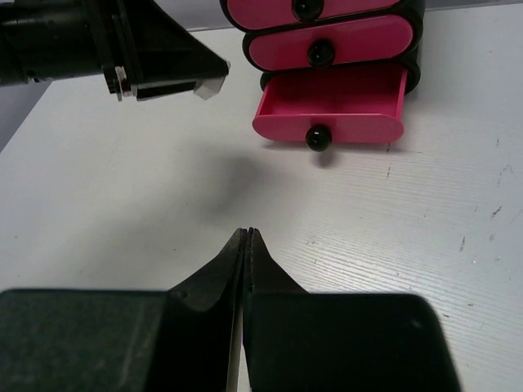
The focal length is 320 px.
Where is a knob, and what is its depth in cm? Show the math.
Position in the image: (319, 138)
Edge pixels: (318, 125), (318, 151)
Span in pixels = 151 - 125 = 26 px
Real span: about 3.0 cm
Depth = focal length * real span / span in pixels = 320 * 3.0 / 26 = 36.9 cm
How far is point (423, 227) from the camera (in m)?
0.317
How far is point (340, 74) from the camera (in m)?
0.416
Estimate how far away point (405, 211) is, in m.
0.331
